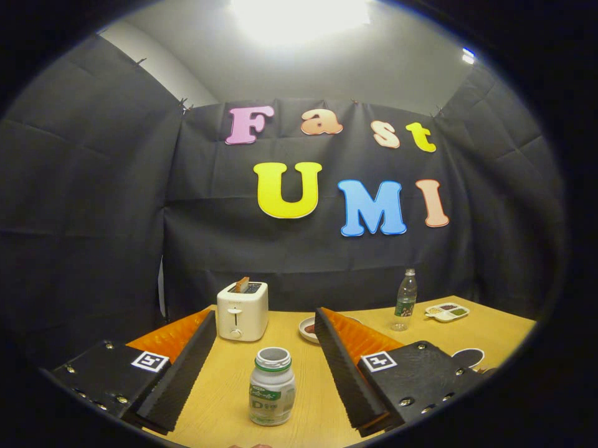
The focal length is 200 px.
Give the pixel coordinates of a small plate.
(x=308, y=328)
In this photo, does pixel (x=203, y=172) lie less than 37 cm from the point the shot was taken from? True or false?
false
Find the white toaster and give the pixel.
(x=242, y=309)
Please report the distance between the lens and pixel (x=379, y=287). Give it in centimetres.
83.7
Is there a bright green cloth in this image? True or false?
false
